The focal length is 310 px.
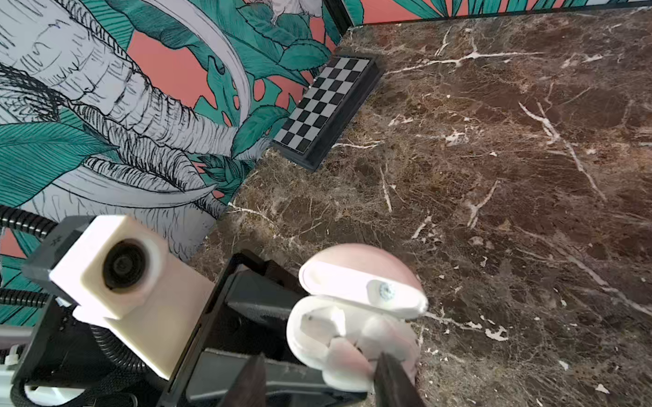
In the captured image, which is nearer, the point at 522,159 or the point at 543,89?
the point at 522,159

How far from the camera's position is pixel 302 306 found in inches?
4.75

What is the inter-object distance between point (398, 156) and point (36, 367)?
47.1cm

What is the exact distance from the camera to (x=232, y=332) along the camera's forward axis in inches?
6.67

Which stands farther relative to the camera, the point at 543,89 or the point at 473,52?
the point at 473,52

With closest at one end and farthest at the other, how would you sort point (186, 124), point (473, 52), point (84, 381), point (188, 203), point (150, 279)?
point (150, 279) → point (84, 381) → point (473, 52) → point (186, 124) → point (188, 203)

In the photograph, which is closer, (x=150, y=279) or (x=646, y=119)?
(x=150, y=279)

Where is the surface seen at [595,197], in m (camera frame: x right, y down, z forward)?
(0.295, -0.007, 0.350)

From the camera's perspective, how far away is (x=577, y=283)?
325mm

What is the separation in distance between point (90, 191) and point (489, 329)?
65.7cm

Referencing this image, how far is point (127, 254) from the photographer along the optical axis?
133 mm

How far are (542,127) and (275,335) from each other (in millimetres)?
423

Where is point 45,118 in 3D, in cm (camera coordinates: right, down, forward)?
(-44.9, -12.8, 48.1)

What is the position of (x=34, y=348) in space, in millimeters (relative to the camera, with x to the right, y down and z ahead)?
(-164, 76, 173)

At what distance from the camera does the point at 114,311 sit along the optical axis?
12.5 centimetres

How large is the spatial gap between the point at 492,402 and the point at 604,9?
1.697 ft

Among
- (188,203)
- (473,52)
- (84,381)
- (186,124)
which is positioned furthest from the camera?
(188,203)

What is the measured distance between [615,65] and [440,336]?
39.2cm

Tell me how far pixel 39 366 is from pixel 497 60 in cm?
62.5

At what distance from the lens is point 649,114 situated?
1.181 ft

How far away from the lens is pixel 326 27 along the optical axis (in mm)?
801

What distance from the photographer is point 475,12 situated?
59.9cm

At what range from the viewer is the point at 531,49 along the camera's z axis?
479mm
